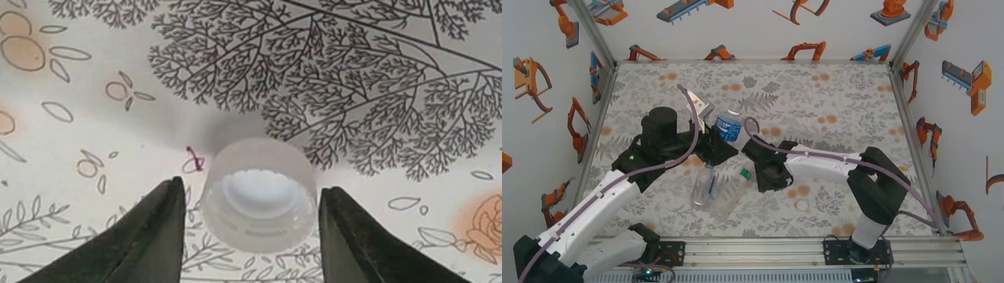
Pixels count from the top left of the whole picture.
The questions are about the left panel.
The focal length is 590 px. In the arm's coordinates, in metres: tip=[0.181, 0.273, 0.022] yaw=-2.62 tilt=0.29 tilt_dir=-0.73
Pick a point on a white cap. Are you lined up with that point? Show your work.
White cap: at (259, 194)
Where the gripper would land: (251, 196)
Offset right in the picture ≈ 0.002 m
Offset up in the picture ≈ 0.005 m
Picture right, in the arm's axes = (cos(yaw), sin(yaw)) = (cos(-2.62), sin(-2.62)) = (-0.867, -0.498)
Picture up, in the arm's axes = (-sin(yaw), cos(yaw)) = (0.498, -0.867)
Move = offset right × picture right + offset up × picture up = 0.002 × (-0.867, -0.498) + 0.005 × (0.498, -0.867) = (0.001, -0.005) m
New position = tip + move = (0.181, 0.273) + (0.001, -0.005) = (0.182, 0.268) m
Distance to move = √(0.001² + (-0.005)²) = 0.005 m
Lined up (within 0.02 m)? 0.005 < 0.02, so yes
